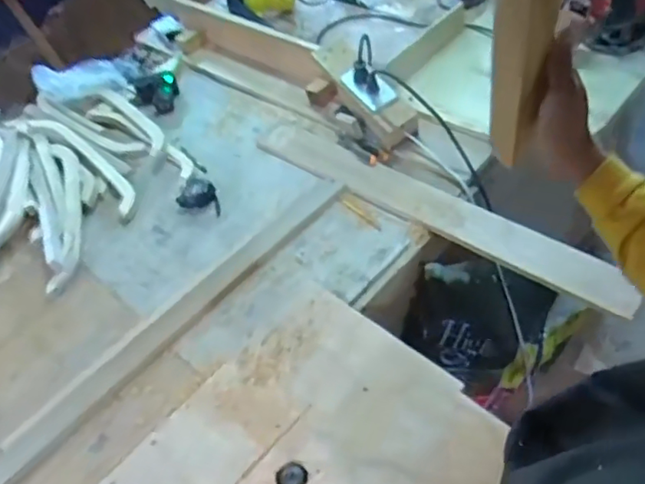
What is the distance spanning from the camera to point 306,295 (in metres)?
1.027

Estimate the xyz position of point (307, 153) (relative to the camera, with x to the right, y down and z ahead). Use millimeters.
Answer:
(-19, -188, 1258)

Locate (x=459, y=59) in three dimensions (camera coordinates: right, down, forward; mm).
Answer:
(323, -416, 1264)

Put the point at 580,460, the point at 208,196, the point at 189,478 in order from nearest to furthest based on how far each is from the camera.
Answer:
the point at 580,460, the point at 189,478, the point at 208,196

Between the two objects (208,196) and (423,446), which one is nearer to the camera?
(423,446)

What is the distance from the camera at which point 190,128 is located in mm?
1405

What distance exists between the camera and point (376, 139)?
3.889 feet

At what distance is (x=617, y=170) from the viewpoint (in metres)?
0.479

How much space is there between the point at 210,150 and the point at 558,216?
2.546 feet

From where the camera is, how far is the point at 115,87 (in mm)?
1509

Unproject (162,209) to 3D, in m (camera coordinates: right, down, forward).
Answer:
(-0.313, -0.064, 1.257)

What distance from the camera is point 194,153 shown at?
52.88 inches

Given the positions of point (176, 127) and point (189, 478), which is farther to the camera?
point (176, 127)

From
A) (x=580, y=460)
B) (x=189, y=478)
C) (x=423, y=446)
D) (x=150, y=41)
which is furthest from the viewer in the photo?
(x=150, y=41)

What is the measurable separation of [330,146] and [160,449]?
2.240ft

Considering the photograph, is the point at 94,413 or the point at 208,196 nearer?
the point at 94,413

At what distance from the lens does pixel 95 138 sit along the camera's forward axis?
4.681 ft

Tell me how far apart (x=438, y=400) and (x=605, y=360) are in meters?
1.016

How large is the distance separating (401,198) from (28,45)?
6.470 feet

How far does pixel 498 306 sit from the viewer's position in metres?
1.111

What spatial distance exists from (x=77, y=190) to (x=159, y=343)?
0.462 meters

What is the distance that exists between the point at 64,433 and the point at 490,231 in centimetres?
76.5

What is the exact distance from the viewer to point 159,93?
1482 mm
